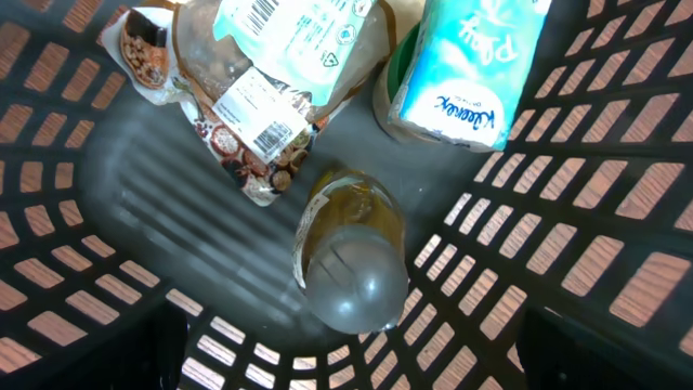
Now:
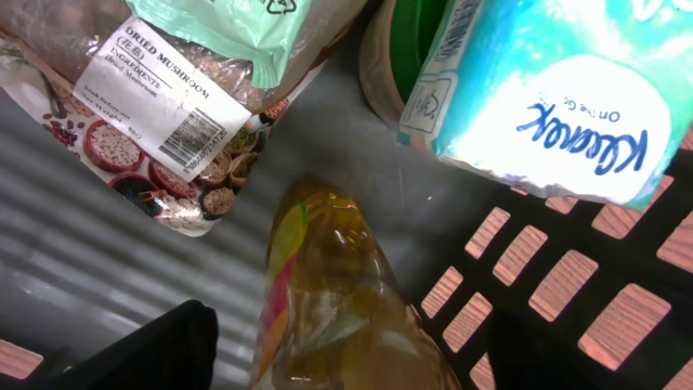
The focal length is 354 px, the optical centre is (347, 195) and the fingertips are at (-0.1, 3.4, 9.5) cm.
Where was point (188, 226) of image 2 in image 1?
[260, 197]
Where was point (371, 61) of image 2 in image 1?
[379, 94]
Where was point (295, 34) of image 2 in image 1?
[336, 77]
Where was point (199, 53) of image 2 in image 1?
[283, 87]
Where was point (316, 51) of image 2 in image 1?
[347, 89]
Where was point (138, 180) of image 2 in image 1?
[236, 162]
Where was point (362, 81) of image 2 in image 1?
[375, 111]
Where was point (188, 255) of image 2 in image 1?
[256, 222]
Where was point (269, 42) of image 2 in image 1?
[322, 81]
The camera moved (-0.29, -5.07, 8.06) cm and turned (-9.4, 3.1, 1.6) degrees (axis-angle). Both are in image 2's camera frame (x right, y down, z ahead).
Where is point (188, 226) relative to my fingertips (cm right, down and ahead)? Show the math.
Match in image 1: (260, 197)
Lens distortion: small
Without the rotation = (260, 197) rotated by (9.4, -3.1, -1.6) degrees = (237, 141)
Parallax in y = 141 − 226 = -85 px
Pixels from centre = 141 − 195 = -54 px
Depth = (focal length × move down − pixels from centre × move ahead) ÷ parallax = (354 × (-5.07) − (-54) × 8.06) ÷ (-85) = (-1794.78 − (-435.24)) ÷ (-85) = -1359.54 ÷ (-85) = 16.0 cm
Right of the camera = (x − centre x) × depth ÷ focal length = (188 − 347) × 16.0 ÷ 354 = -7.2 cm
Down from the camera = (y − centre y) × depth ÷ focal length = (226 − 195) × 16.0 ÷ 354 = 1.4 cm
Offset = (right, down, depth) − fingertips = (-7.2, 1.4, 16.0) − (-0.1, 3.4, 9.5) = (-7.1, -2.0, 6.5) cm
Is that point where the fingertips would close? no
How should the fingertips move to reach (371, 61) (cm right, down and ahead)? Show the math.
Match in image 1: (379, 94)
Lens distortion: small
Without the rotation = (379, 94) rotated by (9.4, -3.1, -1.6) degrees = (357, 27)
Parallax in y = 27 − 61 = -34 px
Pixels from centre = 27 − 195 = -168 px
Depth = (focal length × move down − pixels from centre × move ahead) ÷ parallax = (354 × (-5.07) − (-168) × 8.06) ÷ (-34) = (-1794.78 − (-1354.08)) ÷ (-34) = -440.7 ÷ (-34) = 13.0 cm
Right of the camera = (x − centre x) × depth ÷ focal length = (371 − 347) × 13.0 ÷ 354 = 0.9 cm
Down from the camera = (y − centre y) × depth ÷ focal length = (61 − 195) × 13.0 ÷ 354 = -4.9 cm
Offset = (right, down, depth) − fingertips = (0.9, -4.9, 13.0) − (-0.1, 3.4, 9.5) = (1.0, -8.3, 3.5) cm
Is that point where the fingertips would close? no
